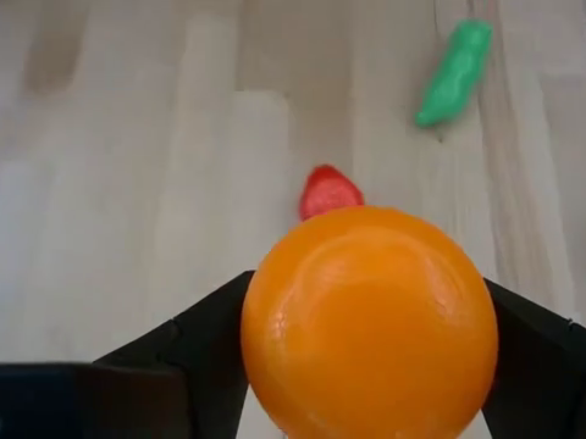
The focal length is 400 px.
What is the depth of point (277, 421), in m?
0.071
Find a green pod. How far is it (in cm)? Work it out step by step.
Location: (460, 71)
Endpoints: (440, 68), (474, 84)
Span in the image = √((474 - 440)² + (84 - 68)²) = 38 px
Real span ≈ 2.6 cm
Distance = focal length × real span / span in the image = 400 × 2.6 / 38 = 27.4 cm
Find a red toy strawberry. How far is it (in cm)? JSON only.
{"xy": [330, 193], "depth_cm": 23.7}
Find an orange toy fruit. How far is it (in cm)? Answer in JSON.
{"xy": [371, 328], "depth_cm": 6.6}
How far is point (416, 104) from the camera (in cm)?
29.8
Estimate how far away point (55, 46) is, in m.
0.339
